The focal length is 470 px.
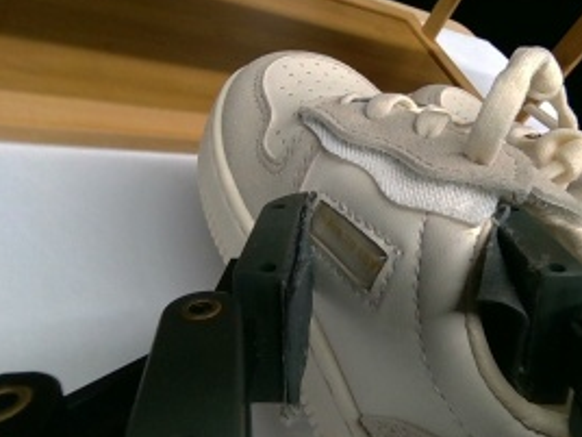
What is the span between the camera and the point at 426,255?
8.8 centimetres

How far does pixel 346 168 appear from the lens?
0.10 meters

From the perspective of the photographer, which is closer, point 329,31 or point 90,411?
point 90,411

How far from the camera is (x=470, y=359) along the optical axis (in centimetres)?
8.1

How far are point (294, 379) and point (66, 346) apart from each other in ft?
0.34

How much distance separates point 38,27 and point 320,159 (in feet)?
0.65

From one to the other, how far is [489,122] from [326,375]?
60 millimetres

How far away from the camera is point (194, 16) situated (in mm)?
308

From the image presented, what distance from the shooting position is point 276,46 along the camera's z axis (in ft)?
1.06

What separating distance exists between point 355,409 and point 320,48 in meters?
0.30

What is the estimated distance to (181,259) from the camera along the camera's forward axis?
191 mm

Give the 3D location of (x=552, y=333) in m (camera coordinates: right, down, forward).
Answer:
(0.042, 0.019, 0.072)

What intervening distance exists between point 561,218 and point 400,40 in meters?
0.38

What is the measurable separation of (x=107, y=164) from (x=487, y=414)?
180mm

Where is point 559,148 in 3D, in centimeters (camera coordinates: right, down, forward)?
(6.5, -1.7, 10.6)

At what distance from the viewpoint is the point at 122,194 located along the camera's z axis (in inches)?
7.94

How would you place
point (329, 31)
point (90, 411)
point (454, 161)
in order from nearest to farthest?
1. point (90, 411)
2. point (454, 161)
3. point (329, 31)

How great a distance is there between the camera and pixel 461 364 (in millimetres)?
81

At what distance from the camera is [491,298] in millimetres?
79

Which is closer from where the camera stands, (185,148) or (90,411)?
(90,411)

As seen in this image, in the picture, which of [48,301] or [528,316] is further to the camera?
[48,301]

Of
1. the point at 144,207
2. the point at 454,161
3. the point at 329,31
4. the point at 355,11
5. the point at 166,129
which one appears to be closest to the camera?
the point at 454,161

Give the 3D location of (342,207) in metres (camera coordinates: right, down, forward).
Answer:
(0.011, -0.002, 0.101)
